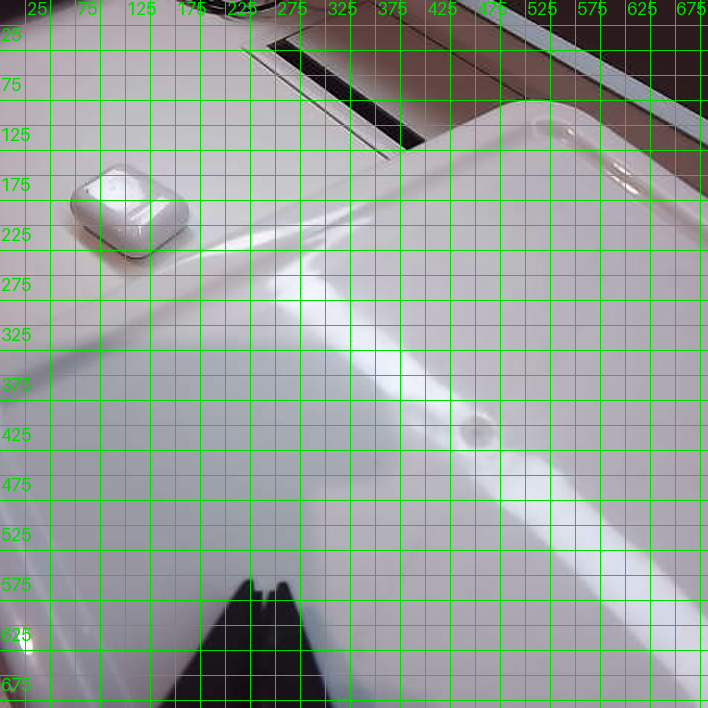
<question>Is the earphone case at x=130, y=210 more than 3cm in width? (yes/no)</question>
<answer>Yes</answer>
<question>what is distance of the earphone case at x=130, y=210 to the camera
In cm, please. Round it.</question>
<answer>35</answer>
